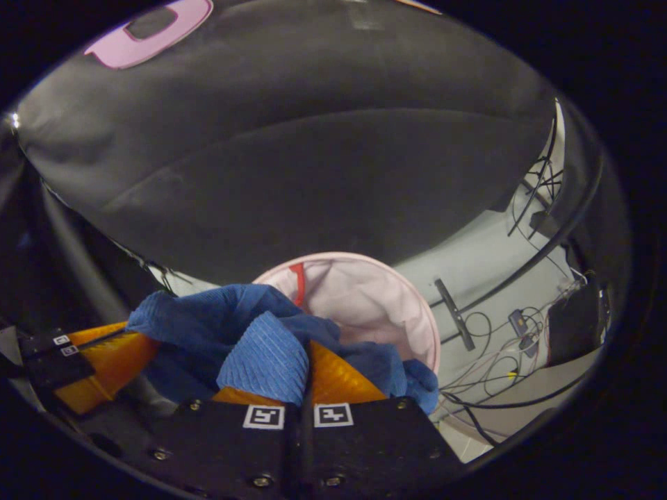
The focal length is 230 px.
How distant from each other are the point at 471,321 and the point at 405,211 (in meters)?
0.564

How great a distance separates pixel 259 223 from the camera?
500 millimetres

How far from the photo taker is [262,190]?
42.4cm

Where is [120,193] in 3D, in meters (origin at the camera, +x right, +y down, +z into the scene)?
(-0.448, -0.148, 0.297)

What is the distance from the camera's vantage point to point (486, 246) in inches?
31.98

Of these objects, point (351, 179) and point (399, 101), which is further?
point (351, 179)

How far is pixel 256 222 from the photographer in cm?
49.6

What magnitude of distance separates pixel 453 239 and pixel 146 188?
103.8cm

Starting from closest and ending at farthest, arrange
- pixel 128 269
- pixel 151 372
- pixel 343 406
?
pixel 343 406 → pixel 151 372 → pixel 128 269

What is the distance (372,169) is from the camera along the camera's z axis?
1.418 feet

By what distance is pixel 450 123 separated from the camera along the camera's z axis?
34.1 cm

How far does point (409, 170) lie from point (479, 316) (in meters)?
0.683

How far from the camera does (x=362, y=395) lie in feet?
0.269

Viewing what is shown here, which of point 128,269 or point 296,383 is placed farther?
point 128,269

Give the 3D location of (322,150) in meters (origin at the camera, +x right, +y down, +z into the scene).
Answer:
(-0.015, -0.209, 0.374)

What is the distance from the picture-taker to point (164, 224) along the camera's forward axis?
0.417 metres

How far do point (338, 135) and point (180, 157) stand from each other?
295 mm

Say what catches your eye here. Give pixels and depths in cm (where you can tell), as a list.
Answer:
- hamper [369,298]
- blue clothes [262,347]: 10.6 cm
